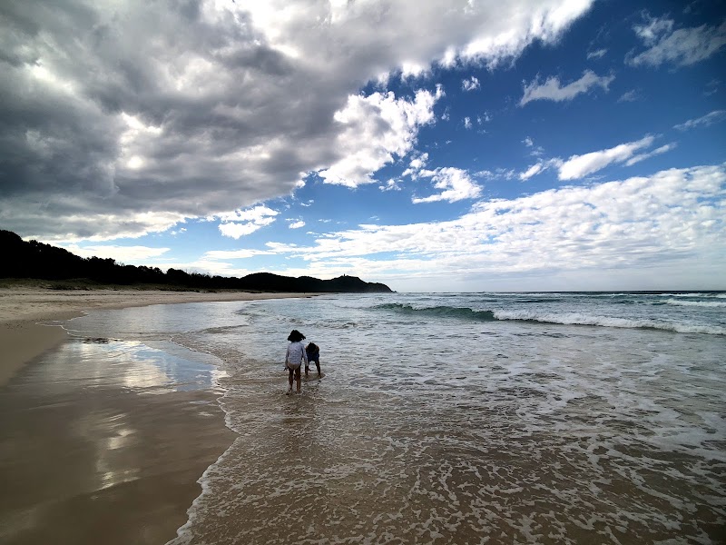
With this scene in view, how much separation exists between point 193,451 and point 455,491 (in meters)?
3.84

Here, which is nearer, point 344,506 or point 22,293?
point 344,506

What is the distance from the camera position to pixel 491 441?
5730 millimetres

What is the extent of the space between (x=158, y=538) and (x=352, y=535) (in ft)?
6.19

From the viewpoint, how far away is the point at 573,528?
3582 mm

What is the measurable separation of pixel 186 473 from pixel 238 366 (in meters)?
7.33

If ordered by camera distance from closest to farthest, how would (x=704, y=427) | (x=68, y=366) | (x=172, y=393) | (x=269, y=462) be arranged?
1. (x=269, y=462)
2. (x=704, y=427)
3. (x=172, y=393)
4. (x=68, y=366)

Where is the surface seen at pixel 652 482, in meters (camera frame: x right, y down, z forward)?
(3.80, 2.75, 4.48)

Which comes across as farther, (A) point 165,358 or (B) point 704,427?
(A) point 165,358

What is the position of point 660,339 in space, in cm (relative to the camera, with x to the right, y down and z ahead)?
(1434, 322, 1652)

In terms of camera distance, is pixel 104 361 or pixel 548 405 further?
pixel 104 361

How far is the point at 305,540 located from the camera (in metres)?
3.33

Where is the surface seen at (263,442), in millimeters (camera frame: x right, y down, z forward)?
(-1634, 2797, 5625)

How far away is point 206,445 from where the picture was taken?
215 inches

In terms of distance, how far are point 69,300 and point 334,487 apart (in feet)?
156

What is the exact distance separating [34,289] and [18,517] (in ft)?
205

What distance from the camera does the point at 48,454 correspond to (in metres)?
4.88

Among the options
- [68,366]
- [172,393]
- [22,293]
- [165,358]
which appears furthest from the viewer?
[22,293]

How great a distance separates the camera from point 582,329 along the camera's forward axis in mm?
21344

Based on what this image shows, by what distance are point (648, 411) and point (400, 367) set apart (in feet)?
20.8

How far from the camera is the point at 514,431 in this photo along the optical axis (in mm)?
6148

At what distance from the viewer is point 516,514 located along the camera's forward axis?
151 inches

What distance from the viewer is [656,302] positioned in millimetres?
41438
